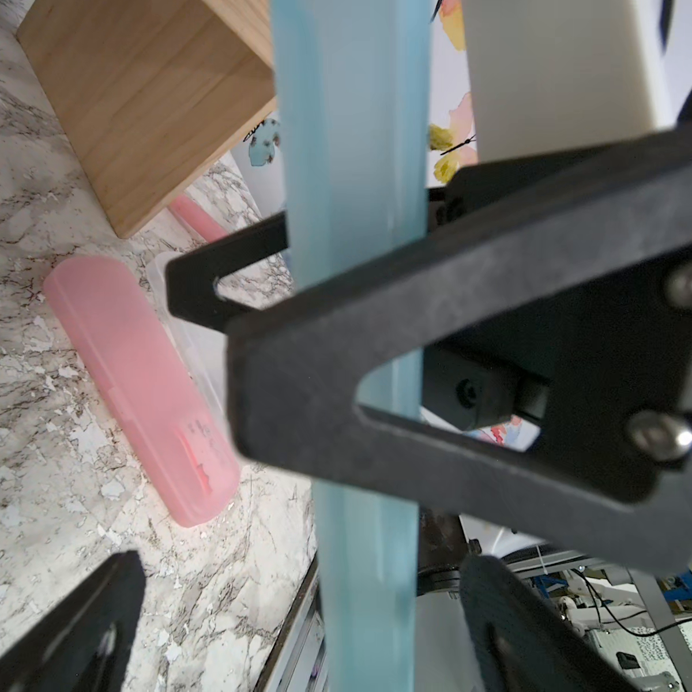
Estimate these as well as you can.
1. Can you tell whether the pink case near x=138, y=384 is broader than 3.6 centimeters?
yes
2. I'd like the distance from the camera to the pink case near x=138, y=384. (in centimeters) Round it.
Maybe 30 centimeters.
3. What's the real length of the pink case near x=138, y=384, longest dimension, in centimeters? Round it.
That's around 22 centimeters.
